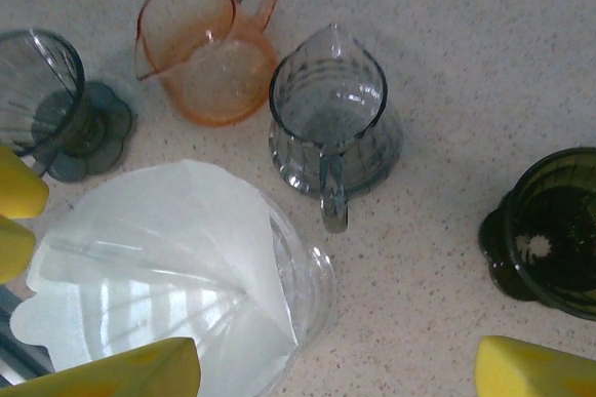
Which of the orange jug @ <211, 55> or the green dripper @ <586, 230> would come nearer the other if slid leftward in the camera's view?
the green dripper

Suppose the image is rotated so its left edge becomes the top edge. Would the orange jug @ <211, 55> be below or above the green dripper @ <586, 230>?
above

If the items were listed from top to bottom as they appear in the image, would the green dripper @ <586, 230> come after the grey jug @ <328, 126>?
yes

From the camera's view, to sweep the blue-grey dripper @ <46, 91> away from the gripper, do you sweep to the left?
yes

Leave the leftmost of the two items and take the other. Which one gets taken, the grey jug @ <328, 126> or the blue-grey dripper @ <46, 91>?
the grey jug

